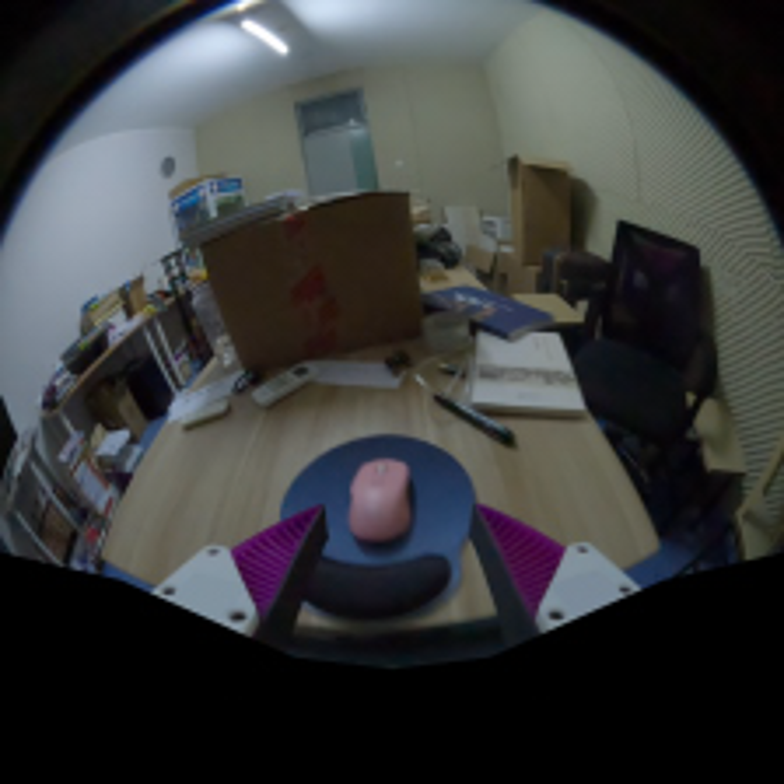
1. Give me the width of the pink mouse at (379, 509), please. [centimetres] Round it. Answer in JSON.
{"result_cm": 6}
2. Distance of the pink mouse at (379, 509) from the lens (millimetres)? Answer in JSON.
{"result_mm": 287}
